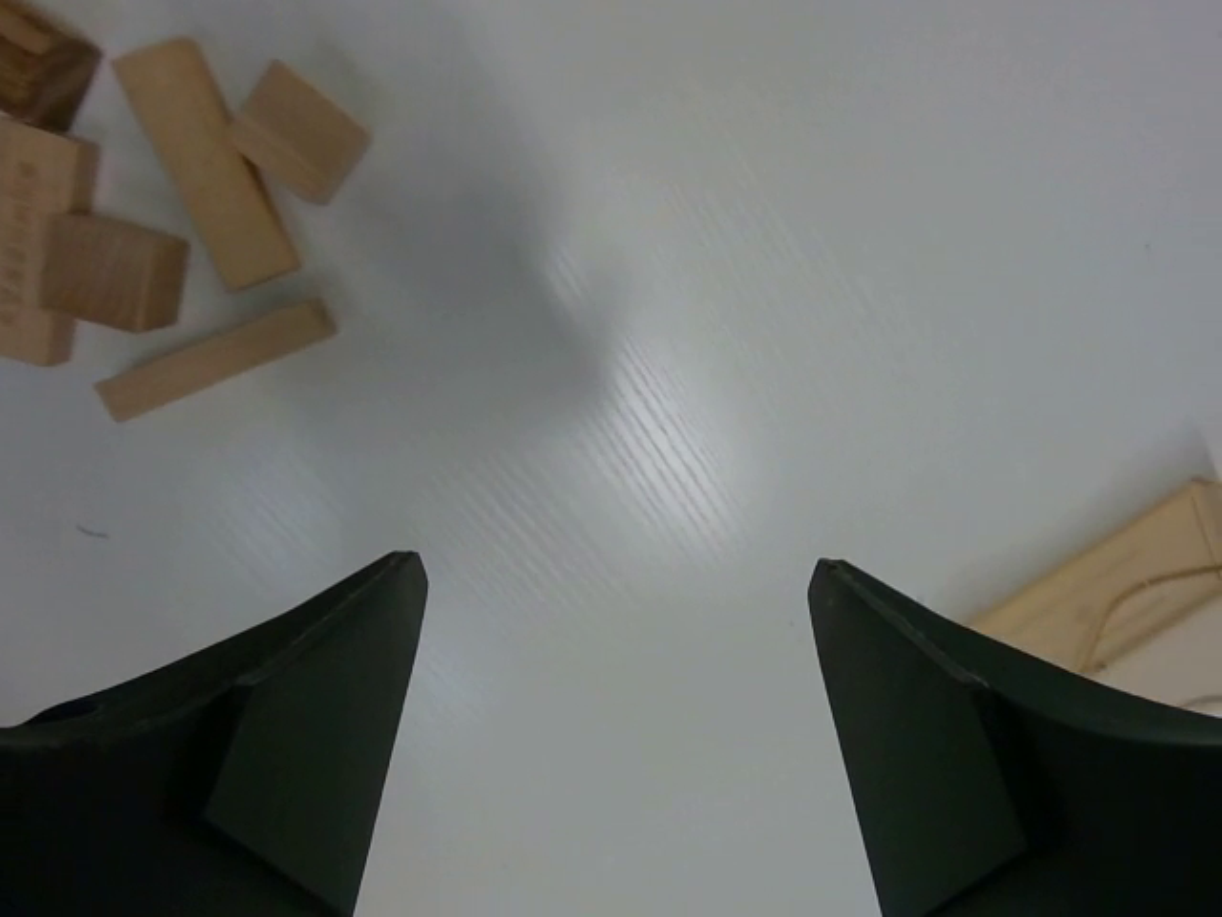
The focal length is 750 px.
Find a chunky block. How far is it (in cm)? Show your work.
Pixel: (117, 272)
Opposite edges: (103, 324), (123, 223)
Size in the image = sqrt((123 - 103)**2 + (324 - 223)**2) = 103 px
Physical size ~ 3.2 cm
Depth = focal length * physical size / size in the image = 750 * 3.2 / 103 = 23.3 cm
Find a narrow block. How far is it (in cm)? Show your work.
Pixel: (167, 81)
Opposite edges: (174, 181), (235, 150)
Size in the image = sqrt((235 - 174)**2 + (181 - 150)**2) = 68 px
Physical size ~ 2.2 cm
Depth = focal length * physical size / size in the image = 750 * 2.2 / 68 = 24.3 cm
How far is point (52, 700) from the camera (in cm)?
29.3
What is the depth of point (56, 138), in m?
0.23
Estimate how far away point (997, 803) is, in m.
0.07
